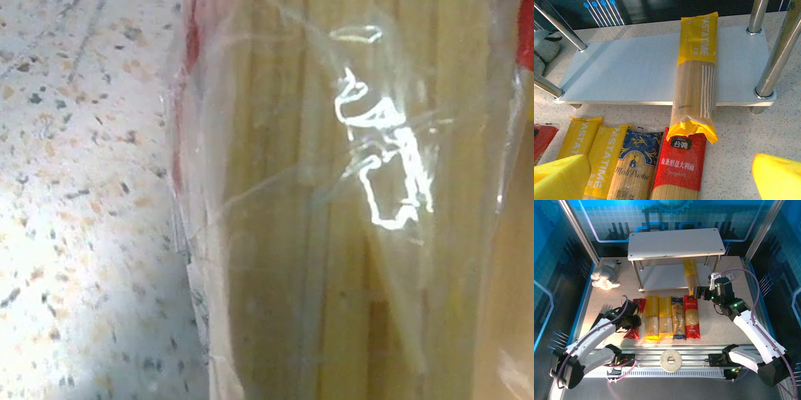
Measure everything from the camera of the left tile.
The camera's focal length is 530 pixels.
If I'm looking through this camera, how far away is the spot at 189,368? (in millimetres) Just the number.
158

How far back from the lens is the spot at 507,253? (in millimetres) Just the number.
140

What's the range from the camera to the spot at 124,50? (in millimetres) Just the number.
150

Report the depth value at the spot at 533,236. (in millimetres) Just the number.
138

